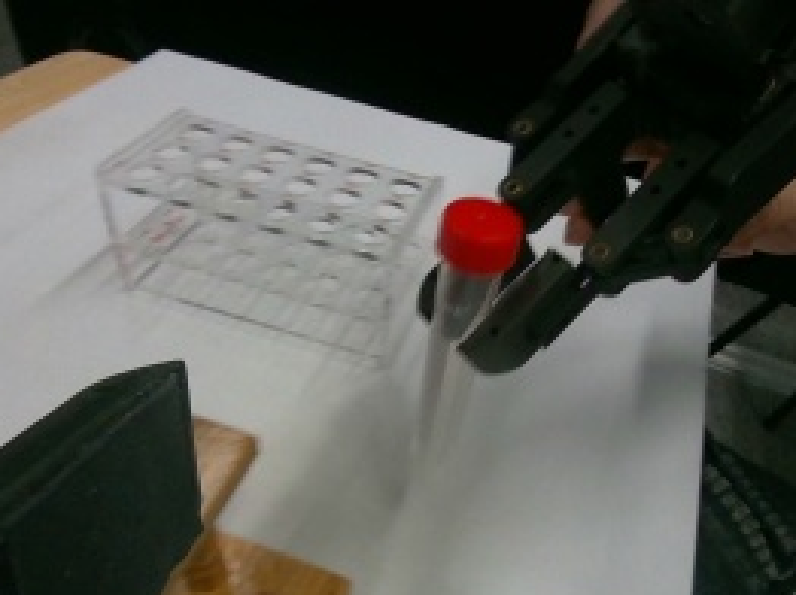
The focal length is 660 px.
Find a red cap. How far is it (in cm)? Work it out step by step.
Position in the image: (484, 229)
Edge pixels: (439, 236), (521, 236)
Span in pixels = 521 - 439 = 82 px
Actual span ≈ 2.1 cm
Distance = focal length × actual span / span in pixels = 660 × 2.1 / 82 = 16.9 cm
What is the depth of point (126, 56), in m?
1.34
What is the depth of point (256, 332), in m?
0.35
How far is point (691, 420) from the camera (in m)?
0.35
